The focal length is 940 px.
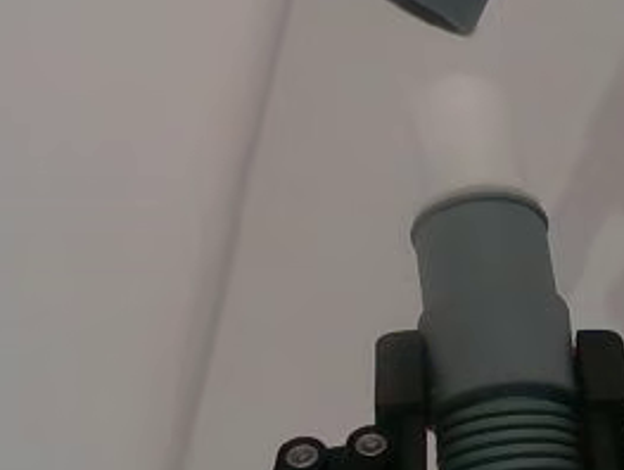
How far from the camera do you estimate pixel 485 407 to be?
13.3cm

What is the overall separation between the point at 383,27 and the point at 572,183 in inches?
5.48

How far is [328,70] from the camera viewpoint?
398 mm

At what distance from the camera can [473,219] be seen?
150 millimetres

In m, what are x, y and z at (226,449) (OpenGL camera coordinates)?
(-0.027, -0.071, -0.317)

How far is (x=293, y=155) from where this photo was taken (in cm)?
38.0

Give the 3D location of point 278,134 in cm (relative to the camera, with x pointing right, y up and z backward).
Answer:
(-1.2, 4.1, -39.4)

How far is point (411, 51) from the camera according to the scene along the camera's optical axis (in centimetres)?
37.2

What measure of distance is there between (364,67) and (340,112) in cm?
2.3

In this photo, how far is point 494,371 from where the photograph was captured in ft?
0.44

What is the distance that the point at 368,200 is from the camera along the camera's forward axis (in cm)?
33.8

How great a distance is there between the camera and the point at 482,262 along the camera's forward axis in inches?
5.73

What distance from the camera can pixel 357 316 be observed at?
0.31 m

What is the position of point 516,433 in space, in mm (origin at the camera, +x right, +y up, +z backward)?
(29, -28, -130)

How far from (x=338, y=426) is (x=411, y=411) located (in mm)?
154

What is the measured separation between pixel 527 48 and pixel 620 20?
3.5cm
